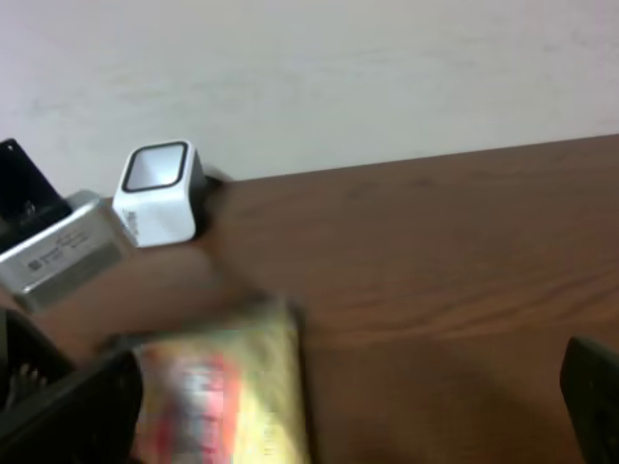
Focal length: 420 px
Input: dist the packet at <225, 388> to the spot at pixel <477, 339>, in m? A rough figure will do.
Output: 0.18 metres.
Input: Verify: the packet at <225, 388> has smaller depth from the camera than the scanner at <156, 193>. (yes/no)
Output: Yes.
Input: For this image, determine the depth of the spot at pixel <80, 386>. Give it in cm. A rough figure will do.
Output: 8 centimetres.
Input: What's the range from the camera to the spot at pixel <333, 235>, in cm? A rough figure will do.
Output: 47 centimetres.
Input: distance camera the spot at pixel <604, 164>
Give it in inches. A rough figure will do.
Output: 20 inches.
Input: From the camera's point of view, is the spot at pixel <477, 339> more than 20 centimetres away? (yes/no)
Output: Yes.
